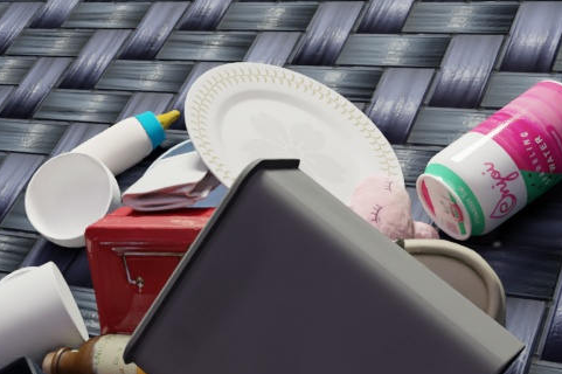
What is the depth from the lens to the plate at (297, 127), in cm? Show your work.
Opposite edges: (183, 117), (392, 148)
Real span parallel to the image plane ≈ 21.4 cm
Span in pixels = √((392 − 183)² + (148 − 117)²) = 211 px
Focal length ≈ 1070 px
Depth = focal length × real span ÷ span in pixels = 1070 × 21.4 ÷ 211 = 108.5 cm
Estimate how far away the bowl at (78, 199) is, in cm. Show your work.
Opposite edges: (99, 160), (39, 233)
Real span parallel to the image plane ≈ 10.5 cm
Span in pixels = √((99 − 39)² + (233 − 160)²) = 94 px
Depth = focal length × real span ÷ span in pixels = 1070 × 10.5 ÷ 94 = 119.5 cm
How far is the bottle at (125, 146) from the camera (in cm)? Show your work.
Opposite edges: (71, 150), (180, 114)
Real span parallel to the image plane ≈ 13.4 cm
Span in pixels = √((180 − 71)² + (150 − 114)²) = 115 px
Depth = focal length × real span ÷ span in pixels = 1070 × 13.4 ÷ 115 = 124.7 cm
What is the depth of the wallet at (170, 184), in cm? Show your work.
Opposite edges: (123, 204), (213, 174)
Real span parallel to the image plane ≈ 9.3 cm
Span in pixels = √((213 − 123)² + (204 − 174)²) = 95 px
Depth = focal length × real span ÷ span in pixels = 1070 × 9.3 ÷ 95 = 104.7 cm
